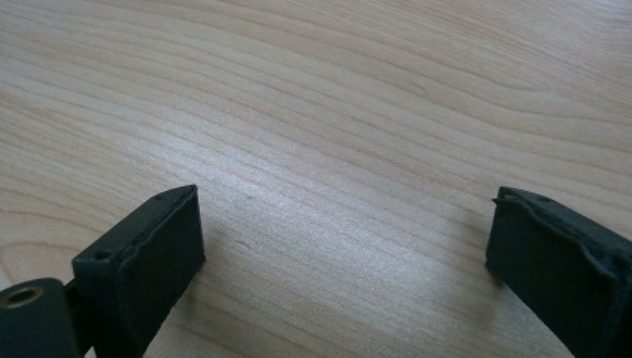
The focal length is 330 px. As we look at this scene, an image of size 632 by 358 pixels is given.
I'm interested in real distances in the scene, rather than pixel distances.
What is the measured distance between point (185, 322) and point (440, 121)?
0.105m

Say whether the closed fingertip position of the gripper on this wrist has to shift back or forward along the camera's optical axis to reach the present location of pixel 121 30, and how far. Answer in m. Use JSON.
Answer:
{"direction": "forward", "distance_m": 0.020}

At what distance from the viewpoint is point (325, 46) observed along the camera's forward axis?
12.8 centimetres

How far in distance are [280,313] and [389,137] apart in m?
0.067

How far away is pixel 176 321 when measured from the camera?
0.300ft

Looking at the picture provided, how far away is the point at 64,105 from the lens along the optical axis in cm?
11.9

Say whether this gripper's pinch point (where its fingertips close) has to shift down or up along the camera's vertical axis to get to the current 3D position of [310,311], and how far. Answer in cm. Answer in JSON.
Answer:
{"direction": "down", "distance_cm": 3.1}

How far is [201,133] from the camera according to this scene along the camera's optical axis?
11.4cm

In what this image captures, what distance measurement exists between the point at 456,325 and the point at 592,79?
10.7 cm

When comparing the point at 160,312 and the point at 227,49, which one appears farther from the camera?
the point at 227,49

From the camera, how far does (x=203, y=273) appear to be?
0.316 feet

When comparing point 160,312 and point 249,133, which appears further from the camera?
point 249,133

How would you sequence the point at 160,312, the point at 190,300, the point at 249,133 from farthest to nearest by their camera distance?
the point at 249,133, the point at 190,300, the point at 160,312

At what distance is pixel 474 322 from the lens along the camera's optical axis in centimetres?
9.1

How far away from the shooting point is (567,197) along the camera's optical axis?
10.5 centimetres

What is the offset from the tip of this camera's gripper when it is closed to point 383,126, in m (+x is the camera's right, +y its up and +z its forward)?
(0.015, 0.025, 0.002)

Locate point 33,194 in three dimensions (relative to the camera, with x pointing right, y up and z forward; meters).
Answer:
(-0.093, -0.005, 0.106)

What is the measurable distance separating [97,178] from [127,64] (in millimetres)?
48

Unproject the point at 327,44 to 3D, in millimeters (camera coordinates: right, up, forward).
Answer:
(5, 54, 129)

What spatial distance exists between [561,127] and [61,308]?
0.148 m

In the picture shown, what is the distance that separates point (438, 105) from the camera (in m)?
0.118

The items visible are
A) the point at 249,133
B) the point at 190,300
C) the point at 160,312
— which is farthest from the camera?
the point at 249,133

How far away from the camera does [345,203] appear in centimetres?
10.4

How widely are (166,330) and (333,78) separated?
0.326ft

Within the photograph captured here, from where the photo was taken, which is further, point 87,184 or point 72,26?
point 72,26

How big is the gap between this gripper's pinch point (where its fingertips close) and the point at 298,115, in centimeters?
3.3

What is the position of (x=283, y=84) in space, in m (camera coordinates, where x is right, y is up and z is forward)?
(-0.012, 0.035, 0.122)
